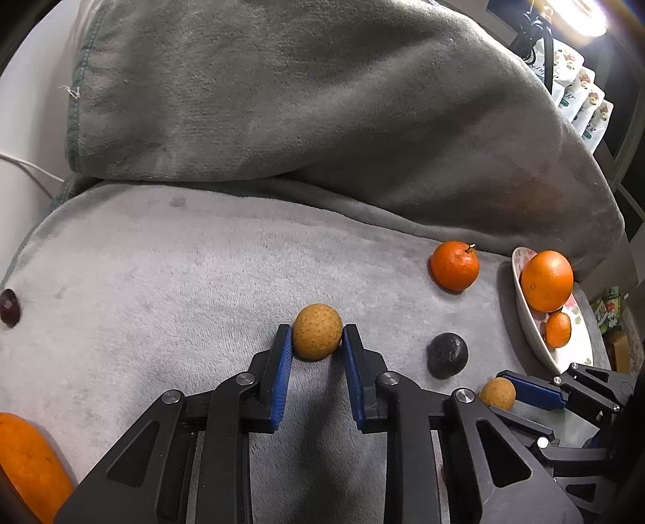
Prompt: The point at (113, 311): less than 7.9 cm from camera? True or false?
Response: False

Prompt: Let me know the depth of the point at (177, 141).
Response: 14.9 cm

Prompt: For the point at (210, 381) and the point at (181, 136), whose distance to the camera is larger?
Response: The point at (181, 136)

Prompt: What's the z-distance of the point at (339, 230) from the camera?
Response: 18.6 cm

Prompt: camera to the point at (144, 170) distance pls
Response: 15.7 cm

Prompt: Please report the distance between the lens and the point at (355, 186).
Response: 20.3 cm

